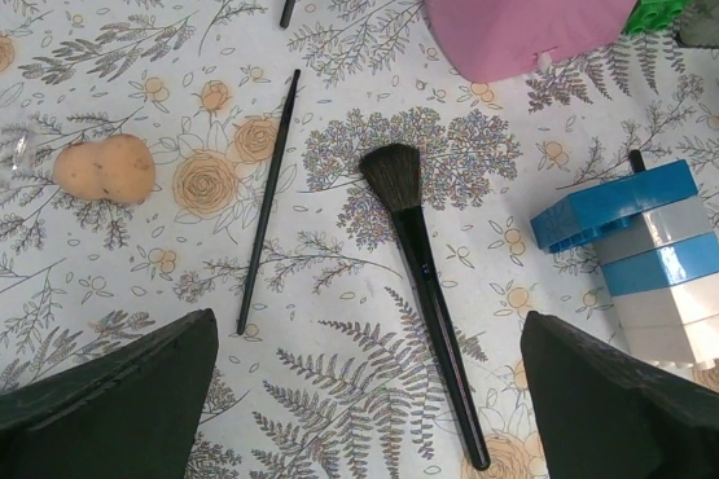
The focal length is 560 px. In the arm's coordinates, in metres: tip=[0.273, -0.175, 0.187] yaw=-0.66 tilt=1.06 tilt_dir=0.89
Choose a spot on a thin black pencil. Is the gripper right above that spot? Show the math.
Thin black pencil: at (288, 105)
Going straight down, the gripper lands at: (360, 347)
Error right in the picture ≈ -0.045 m
Error up in the picture ≈ 0.146 m
Picture right, in the arm's axes = (cos(yaw), sin(yaw)) = (cos(-0.66), sin(-0.66)) = (0.790, -0.613)
Picture up, in the arm's axes = (-sin(yaw), cos(yaw)) = (0.613, 0.790)
Move = error right × picture right + error up × picture up = -0.045 × (0.790, -0.613) + 0.146 × (0.613, 0.790) = (0.054, 0.143) m
New position = tip + move = (0.273, -0.175) + (0.054, 0.143) = (0.327, -0.032) m
Length of the move = √(0.054² + 0.143²) = 0.153 m
Lined up (within 0.02 m)? 0.153 ≥ 0.02, so no
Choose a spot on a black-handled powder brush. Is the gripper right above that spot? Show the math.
Black-handled powder brush: at (391, 163)
Going straight down, the gripper lands at: (360, 347)
Error right in the picture ≈ 0.018 m
Error up in the picture ≈ 0.104 m
Picture right, in the arm's axes = (cos(yaw), sin(yaw)) = (cos(-0.66), sin(-0.66)) = (0.790, -0.613)
Picture up, in the arm's axes = (-sin(yaw), cos(yaw)) = (0.613, 0.790)
Move = error right × picture right + error up × picture up = 0.018 × (0.790, -0.613) + 0.104 × (0.613, 0.790) = (0.078, 0.071) m
New position = tip + move = (0.273, -0.175) + (0.078, 0.071) = (0.351, -0.104) m
Length of the move = √(0.078² + 0.071²) = 0.105 m
Lined up (within 0.02 m)? 0.105 ≥ 0.02, so no
